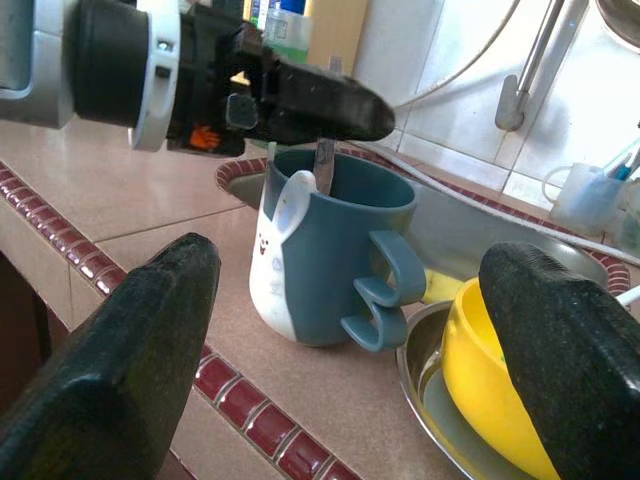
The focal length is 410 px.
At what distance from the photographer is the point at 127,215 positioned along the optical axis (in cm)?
31.5

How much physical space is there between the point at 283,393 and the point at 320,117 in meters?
0.131

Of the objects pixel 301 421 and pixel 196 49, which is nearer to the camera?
pixel 196 49

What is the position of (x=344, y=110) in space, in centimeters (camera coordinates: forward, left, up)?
(18.1, -1.1, 5.6)

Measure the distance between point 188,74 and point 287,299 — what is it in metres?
0.113

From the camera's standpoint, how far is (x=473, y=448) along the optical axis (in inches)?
6.72

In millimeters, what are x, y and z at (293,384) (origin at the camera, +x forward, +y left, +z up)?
(202, 14, -75)

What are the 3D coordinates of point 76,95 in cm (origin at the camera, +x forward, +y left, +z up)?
(13.9, 8.5, 4.8)

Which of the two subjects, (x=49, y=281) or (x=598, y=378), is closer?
(x=598, y=378)

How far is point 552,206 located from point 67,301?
610 mm

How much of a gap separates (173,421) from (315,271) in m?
0.123

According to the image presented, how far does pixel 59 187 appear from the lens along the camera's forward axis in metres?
0.333

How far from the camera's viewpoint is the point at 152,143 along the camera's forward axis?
0.154 m

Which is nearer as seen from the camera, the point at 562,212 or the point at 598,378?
the point at 598,378

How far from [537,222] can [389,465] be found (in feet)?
1.525

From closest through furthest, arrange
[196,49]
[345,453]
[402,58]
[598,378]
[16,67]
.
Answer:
[598,378]
[16,67]
[196,49]
[345,453]
[402,58]

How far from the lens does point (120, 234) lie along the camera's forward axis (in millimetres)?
290

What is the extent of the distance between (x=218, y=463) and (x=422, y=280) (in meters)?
0.137

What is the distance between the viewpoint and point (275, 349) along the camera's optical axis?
0.220 m

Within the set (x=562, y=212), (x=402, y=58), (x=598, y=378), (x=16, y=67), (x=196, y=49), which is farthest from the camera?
(x=402, y=58)

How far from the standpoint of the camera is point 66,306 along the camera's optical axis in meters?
0.283

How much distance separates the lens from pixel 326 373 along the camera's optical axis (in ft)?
0.698

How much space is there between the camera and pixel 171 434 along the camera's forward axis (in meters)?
0.072
